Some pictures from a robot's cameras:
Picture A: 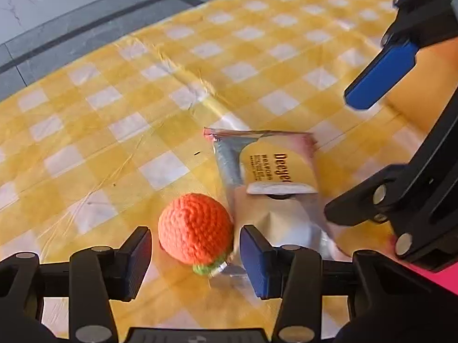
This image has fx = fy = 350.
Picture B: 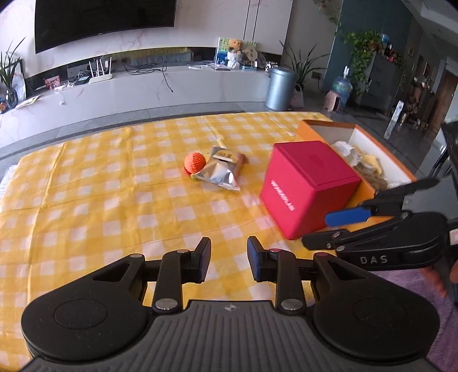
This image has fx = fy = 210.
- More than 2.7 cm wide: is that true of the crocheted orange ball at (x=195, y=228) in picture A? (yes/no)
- yes
